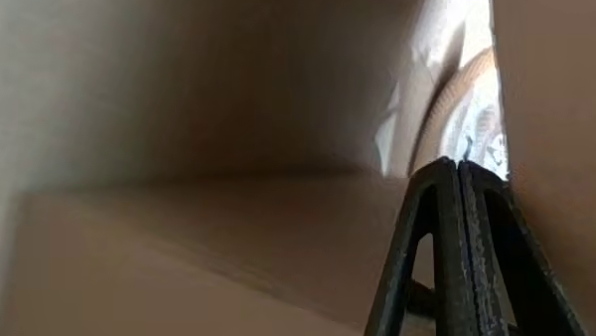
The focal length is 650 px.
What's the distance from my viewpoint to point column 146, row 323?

6 inches

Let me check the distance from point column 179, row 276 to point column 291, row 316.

1 inch

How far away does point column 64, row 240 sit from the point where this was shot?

6 inches

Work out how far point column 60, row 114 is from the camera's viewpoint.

7 inches

